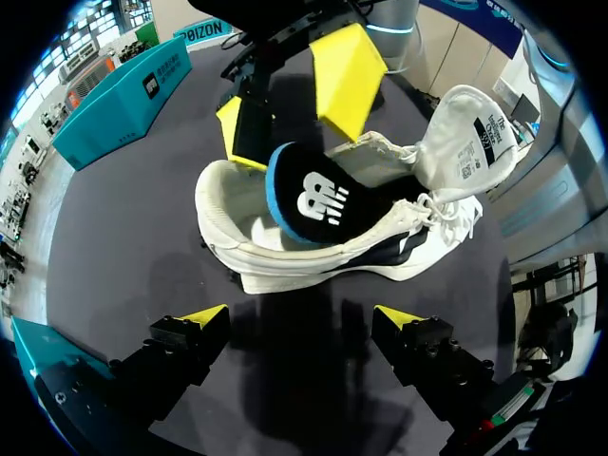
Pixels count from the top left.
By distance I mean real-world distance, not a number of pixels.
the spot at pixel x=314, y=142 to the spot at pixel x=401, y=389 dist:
33.2 cm
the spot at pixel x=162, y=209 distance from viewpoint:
21.6 cm
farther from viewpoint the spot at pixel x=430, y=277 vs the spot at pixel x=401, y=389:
the spot at pixel x=430, y=277
